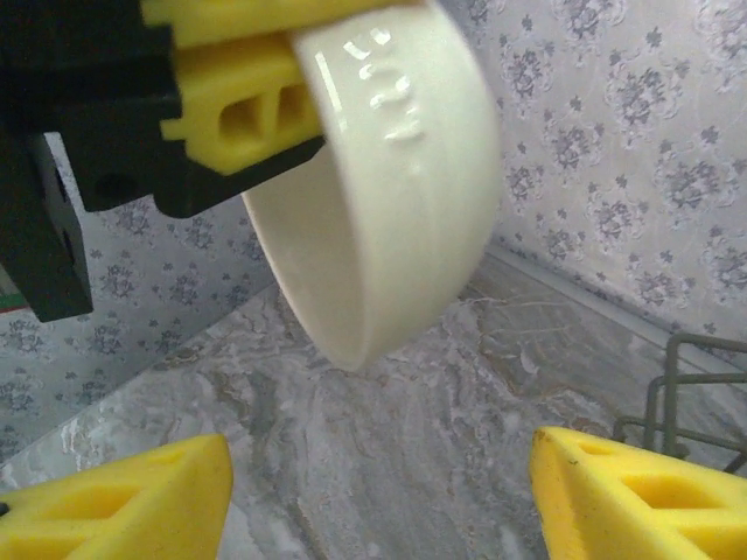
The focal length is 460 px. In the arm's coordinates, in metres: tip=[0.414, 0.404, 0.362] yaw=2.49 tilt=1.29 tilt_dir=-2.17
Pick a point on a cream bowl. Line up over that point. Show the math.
Cream bowl: pixel (385, 198)
Going straight down, the gripper lands: below the picture
Error right in the picture ≈ 0.009 m
Error up in the picture ≈ 0.026 m
Picture right, in the arm's axes = (cos(yaw), sin(yaw)) = (cos(2.49), sin(2.49)) = (-0.795, 0.606)
Picture up, in the arm's axes = (-sin(yaw), cos(yaw)) = (-0.606, -0.795)
Move = error right * picture right + error up * picture up = 0.009 * (-0.795, 0.606) + 0.026 * (-0.606, -0.795) = (-0.023, -0.015) m
Target = tip + move = (0.414, 0.404) + (-0.023, -0.015) = (0.391, 0.389) m
Length of the move = sqrt((-0.023)^2 + (-0.015)^2) = 0.027 m
Lined up before moving (within 0.02 m)? 0.027 >= 0.02, so no
